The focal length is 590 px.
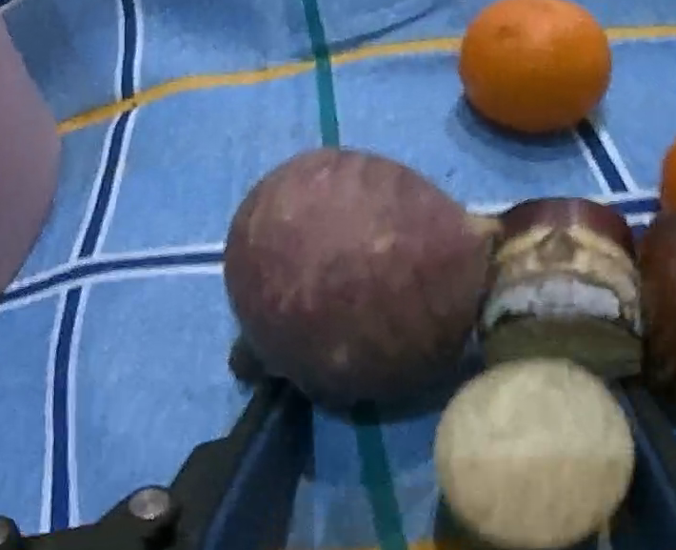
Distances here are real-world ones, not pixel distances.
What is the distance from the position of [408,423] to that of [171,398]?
5.5 centimetres

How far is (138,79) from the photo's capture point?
206 mm

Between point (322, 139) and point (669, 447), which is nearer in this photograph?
point (669, 447)

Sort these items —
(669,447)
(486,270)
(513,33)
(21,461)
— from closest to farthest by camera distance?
1. (669,447)
2. (486,270)
3. (21,461)
4. (513,33)

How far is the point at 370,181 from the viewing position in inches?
3.77

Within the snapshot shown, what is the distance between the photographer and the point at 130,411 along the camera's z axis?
131 mm

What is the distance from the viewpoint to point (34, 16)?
0.714ft

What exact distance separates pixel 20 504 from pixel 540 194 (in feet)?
0.52

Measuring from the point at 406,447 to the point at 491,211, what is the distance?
6.7 cm

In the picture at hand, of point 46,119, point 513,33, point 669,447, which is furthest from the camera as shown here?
point 46,119

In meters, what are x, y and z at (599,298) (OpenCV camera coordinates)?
(0.046, 0.005, 0.097)

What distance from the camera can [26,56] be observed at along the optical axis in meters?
0.22

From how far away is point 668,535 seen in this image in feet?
0.22

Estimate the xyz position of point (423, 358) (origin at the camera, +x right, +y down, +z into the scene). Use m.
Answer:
(0.014, 0.014, 0.099)

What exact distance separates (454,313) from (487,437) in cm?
2.2

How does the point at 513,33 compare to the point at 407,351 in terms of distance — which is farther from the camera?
the point at 513,33

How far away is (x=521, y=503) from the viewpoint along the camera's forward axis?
8.0cm

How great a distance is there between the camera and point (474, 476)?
0.281ft

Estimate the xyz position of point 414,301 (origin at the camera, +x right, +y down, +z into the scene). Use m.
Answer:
(0.012, 0.004, 0.093)

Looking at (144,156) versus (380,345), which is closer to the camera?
(380,345)

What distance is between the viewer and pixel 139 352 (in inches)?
5.50

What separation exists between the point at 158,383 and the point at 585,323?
9.6 cm
